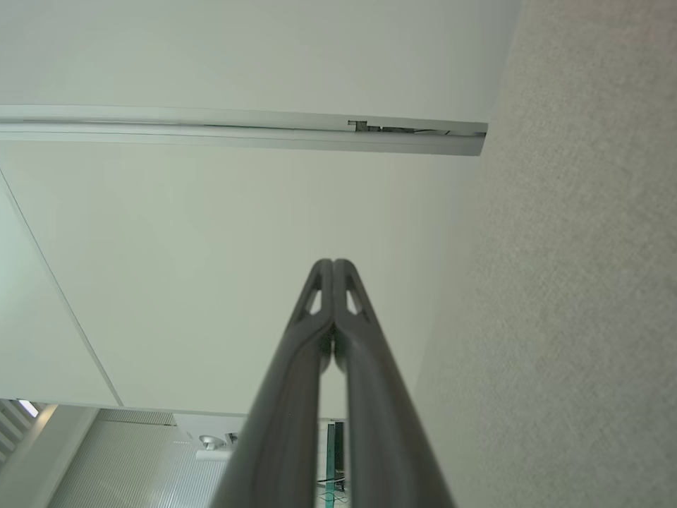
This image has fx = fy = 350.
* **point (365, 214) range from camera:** 75.8 centimetres.
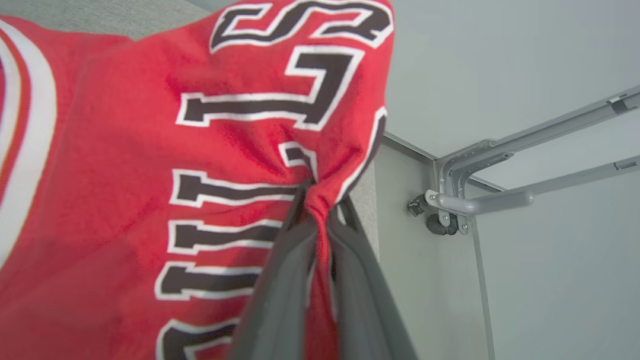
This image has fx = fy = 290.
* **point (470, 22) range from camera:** 48.3 centimetres.
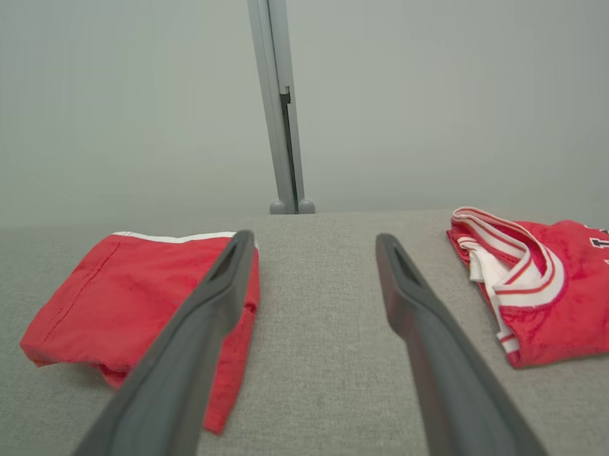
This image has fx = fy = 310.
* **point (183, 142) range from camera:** 71.2 centimetres.
